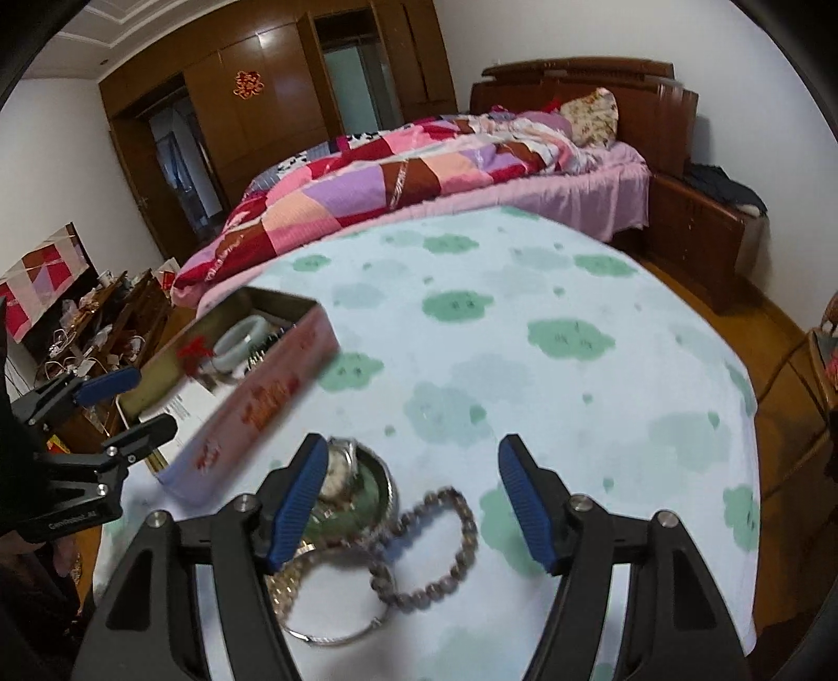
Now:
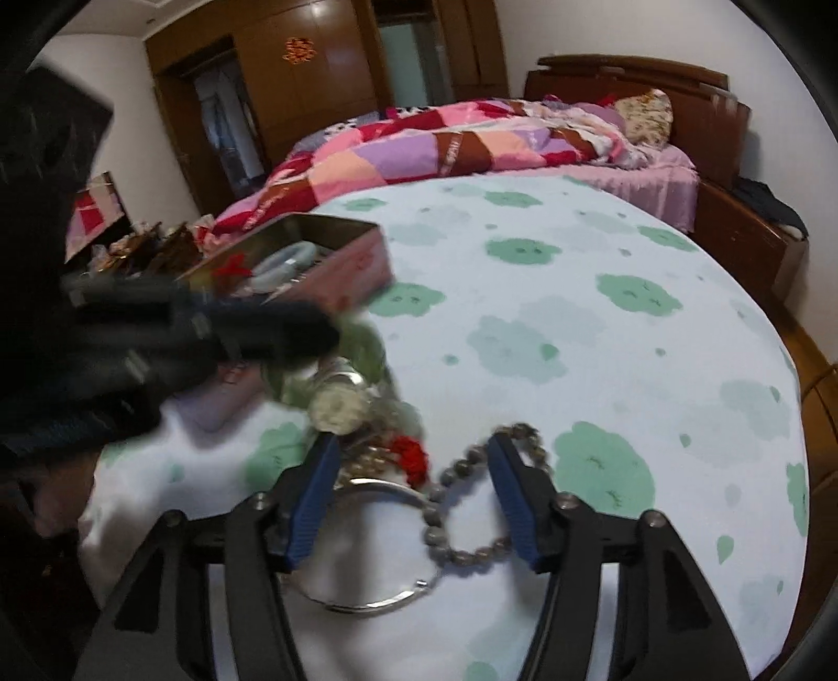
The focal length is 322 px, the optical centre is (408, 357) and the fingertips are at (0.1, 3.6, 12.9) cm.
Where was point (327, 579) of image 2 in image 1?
[297, 616]
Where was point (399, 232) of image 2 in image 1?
[343, 295]
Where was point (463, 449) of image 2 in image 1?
[400, 513]
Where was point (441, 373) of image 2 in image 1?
[380, 444]
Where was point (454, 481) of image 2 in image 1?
[393, 540]
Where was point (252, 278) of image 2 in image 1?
[214, 358]
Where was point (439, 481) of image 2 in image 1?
[380, 541]
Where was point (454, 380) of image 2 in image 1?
[391, 451]
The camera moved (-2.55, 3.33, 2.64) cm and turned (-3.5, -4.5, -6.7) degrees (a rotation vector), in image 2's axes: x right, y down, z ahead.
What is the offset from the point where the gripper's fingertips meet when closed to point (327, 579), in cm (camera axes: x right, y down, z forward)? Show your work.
In image 1: (297, 616)
Lens distortion: too large to triangulate
Estimated depth ≈ 11.0 cm
Right of the camera ≈ -3.5 cm
Down from the camera ≈ 9.5 cm
Offset = (right, down, depth) - fingertips = (-3.5, 9.5, 11.0) - (0.1, 3.6, 12.9) = (-3.6, 5.9, -1.9) cm
If I closed now, would that point be between the fingertips? no
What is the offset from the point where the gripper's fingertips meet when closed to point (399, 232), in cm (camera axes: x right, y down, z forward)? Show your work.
In image 1: (343, 295)
Lens distortion: too large to triangulate
Estimated depth ≈ 31.5 cm
Right of the camera ≈ -1.0 cm
Down from the camera ≈ -12.9 cm
Offset = (right, down, depth) - fingertips = (-1.0, -12.9, 31.5) - (0.1, 3.6, 12.9) = (-1.1, -16.5, 18.6) cm
If I closed now, would that point be between the fingertips? no
